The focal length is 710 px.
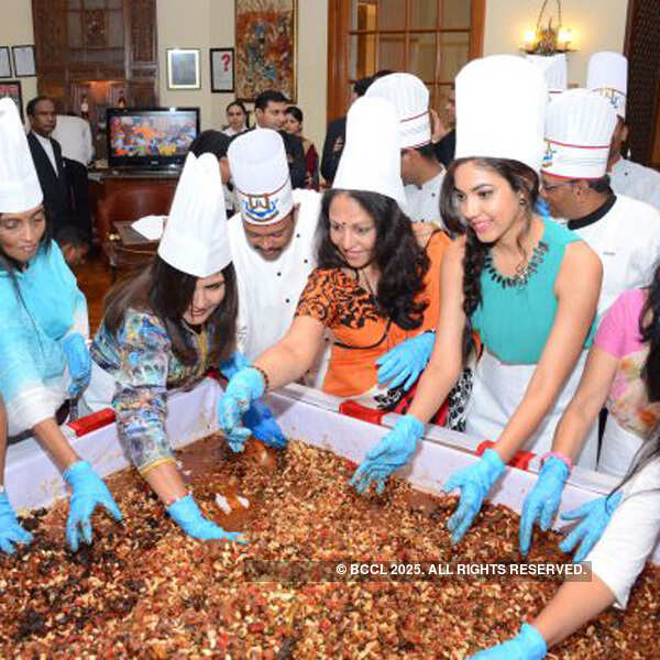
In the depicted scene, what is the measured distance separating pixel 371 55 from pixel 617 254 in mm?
4833

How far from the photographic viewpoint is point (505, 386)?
1603 millimetres

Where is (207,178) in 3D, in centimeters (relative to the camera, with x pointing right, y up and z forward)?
(-23, 29, 135)

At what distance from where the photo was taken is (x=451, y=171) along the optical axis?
4.54ft

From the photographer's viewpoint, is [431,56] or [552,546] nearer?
[552,546]

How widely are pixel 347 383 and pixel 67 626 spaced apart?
0.83m

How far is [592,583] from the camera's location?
1028 millimetres

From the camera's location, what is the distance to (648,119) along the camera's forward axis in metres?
5.68

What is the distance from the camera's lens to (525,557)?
1257mm

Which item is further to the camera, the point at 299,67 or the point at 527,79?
the point at 299,67

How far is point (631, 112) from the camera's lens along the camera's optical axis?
207 inches

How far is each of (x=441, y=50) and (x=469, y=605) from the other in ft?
18.0

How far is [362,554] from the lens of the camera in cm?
126

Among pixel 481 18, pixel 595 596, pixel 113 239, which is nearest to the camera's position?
pixel 595 596

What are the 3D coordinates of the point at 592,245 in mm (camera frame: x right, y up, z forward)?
(723, 232, 1947)

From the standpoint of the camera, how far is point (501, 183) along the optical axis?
1314mm

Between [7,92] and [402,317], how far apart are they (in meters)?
7.49

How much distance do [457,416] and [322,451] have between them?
354 millimetres

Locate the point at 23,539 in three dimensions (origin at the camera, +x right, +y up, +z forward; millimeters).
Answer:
(-545, -372, 1256)

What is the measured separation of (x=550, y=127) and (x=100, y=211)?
11.1 ft

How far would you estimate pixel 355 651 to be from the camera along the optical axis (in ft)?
3.45

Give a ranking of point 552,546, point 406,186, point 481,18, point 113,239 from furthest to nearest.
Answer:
1. point 481,18
2. point 113,239
3. point 406,186
4. point 552,546

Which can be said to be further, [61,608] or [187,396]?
[187,396]
